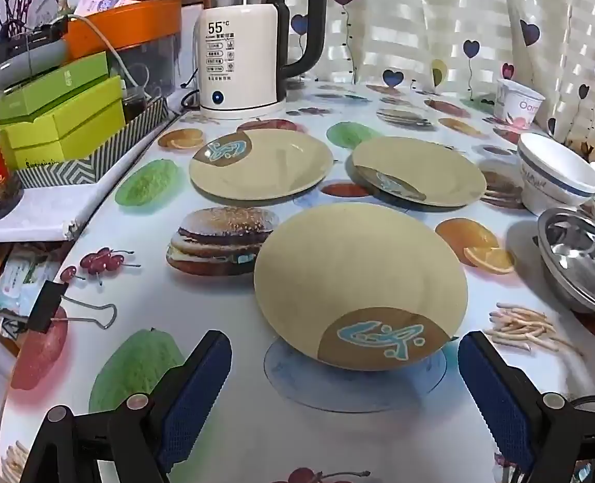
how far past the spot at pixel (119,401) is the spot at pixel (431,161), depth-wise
18.1 cm farther.
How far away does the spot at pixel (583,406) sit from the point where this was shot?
Roughly 12.6 cm from the viewpoint.
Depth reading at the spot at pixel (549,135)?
About 53.1 cm from the camera.
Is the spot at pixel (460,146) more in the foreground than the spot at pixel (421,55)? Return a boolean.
true
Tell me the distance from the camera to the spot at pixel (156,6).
That's 39.6 cm.
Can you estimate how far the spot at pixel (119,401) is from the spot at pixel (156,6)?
Approximately 57.0 cm.
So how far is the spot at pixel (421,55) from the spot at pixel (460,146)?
About 30.2 cm apart.
